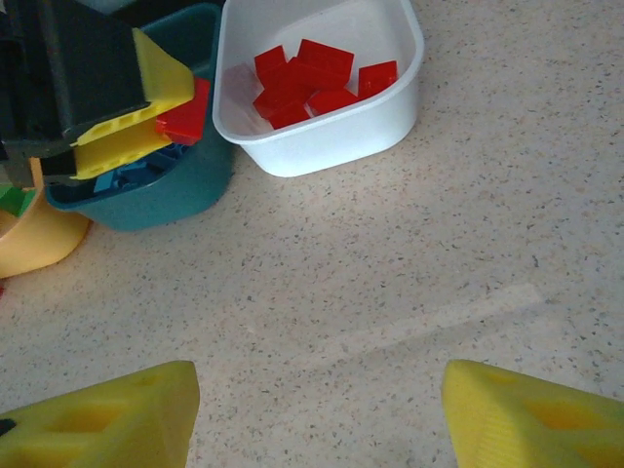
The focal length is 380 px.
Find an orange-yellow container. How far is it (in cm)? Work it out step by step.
Pixel: (44, 234)
Endpoints: (14, 219), (69, 252)
Span in the image = √((69 - 14)² + (252 - 219)²) = 64 px
Physical span ≈ 6.0 cm
Distance = focal length × physical span / span in the image = 380 × 6.0 / 64 = 35.6 cm
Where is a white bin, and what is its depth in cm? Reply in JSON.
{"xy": [377, 29], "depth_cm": 37.7}
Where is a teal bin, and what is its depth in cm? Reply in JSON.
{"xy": [187, 189], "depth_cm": 30.6}
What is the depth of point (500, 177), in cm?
26.1
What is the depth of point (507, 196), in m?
0.252
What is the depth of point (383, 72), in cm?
31.2
